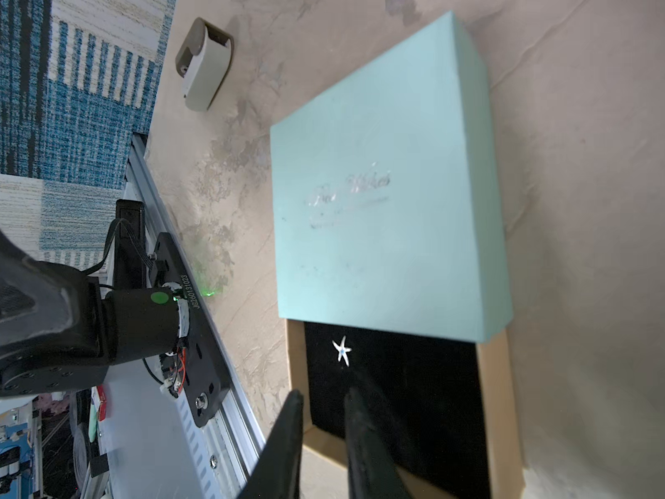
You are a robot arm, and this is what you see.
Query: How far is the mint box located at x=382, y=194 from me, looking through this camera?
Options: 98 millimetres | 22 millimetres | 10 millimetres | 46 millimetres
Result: 98 millimetres
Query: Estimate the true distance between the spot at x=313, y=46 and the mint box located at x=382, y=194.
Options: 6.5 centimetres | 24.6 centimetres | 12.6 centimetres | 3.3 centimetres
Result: 12.6 centimetres
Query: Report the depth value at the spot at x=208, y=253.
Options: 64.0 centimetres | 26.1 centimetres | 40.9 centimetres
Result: 26.1 centimetres
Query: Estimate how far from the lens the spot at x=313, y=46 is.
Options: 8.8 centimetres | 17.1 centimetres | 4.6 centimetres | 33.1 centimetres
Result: 17.1 centimetres
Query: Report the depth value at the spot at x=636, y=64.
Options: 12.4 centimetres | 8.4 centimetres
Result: 8.4 centimetres
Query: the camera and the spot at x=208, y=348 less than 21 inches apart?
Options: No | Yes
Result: Yes
